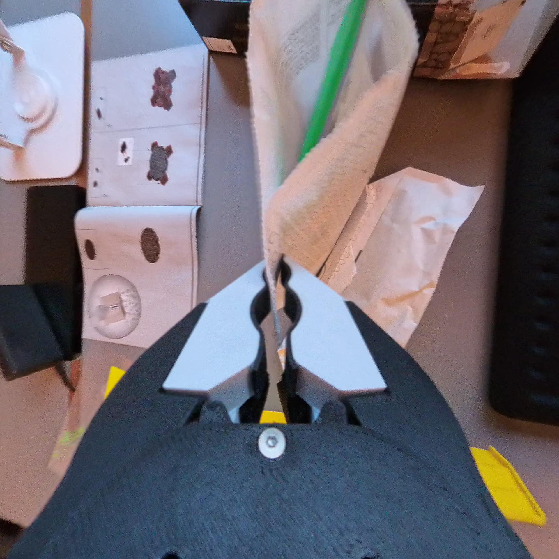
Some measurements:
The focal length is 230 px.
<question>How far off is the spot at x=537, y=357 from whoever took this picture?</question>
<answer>20 cm</answer>
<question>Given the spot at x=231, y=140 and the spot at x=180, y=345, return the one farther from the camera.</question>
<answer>The spot at x=231, y=140</answer>
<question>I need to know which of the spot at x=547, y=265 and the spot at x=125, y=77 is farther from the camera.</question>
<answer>The spot at x=125, y=77</answer>
